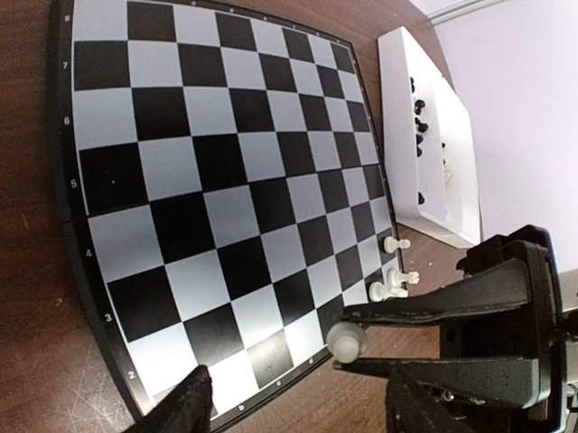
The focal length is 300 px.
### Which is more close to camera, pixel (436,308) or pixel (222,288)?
Pixel (436,308)

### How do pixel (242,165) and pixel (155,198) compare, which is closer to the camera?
Pixel (155,198)

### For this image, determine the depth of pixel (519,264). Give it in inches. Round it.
Approx. 4 in

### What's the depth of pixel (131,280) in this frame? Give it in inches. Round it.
Approx. 5 in

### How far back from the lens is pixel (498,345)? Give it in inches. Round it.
Approx. 4 in

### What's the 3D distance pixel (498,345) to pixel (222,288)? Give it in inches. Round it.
Approx. 6 in

